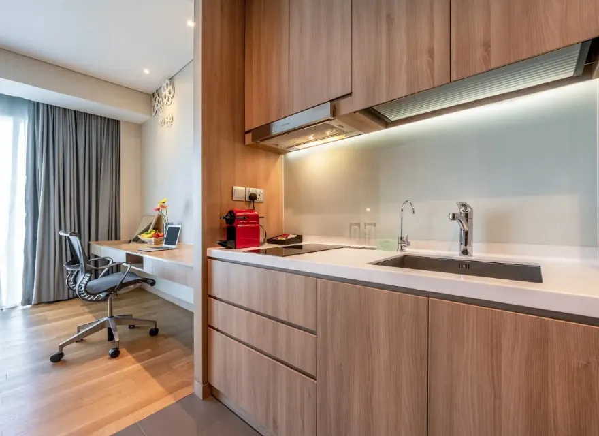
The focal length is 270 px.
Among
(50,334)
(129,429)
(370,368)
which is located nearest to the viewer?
(370,368)

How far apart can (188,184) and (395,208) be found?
2353 millimetres

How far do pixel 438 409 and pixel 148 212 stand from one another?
4.15 m

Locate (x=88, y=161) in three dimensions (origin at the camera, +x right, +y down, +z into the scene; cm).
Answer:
(-290, -78, 366)

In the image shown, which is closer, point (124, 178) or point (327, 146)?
point (327, 146)

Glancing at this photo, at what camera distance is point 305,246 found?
169 centimetres

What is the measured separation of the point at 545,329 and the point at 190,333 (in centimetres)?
260

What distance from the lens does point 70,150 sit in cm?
350

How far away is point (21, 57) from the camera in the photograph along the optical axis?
112 inches

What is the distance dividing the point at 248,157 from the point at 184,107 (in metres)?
1.83

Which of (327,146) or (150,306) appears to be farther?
(150,306)

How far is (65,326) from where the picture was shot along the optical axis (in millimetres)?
2631

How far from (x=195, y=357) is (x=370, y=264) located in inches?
50.5

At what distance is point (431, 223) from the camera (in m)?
1.42

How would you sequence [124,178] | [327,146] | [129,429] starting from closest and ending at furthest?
[129,429] → [327,146] → [124,178]

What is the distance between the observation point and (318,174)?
1916 mm

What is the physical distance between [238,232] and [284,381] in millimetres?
820

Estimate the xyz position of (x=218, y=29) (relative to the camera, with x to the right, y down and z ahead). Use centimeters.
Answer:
(-50, -116, 164)

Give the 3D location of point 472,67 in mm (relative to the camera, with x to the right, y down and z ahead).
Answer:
(619, -536, 950)

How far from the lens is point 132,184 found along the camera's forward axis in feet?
13.4

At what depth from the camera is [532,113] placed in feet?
3.79

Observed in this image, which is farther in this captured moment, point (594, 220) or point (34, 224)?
point (34, 224)

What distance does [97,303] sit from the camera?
3.33 m
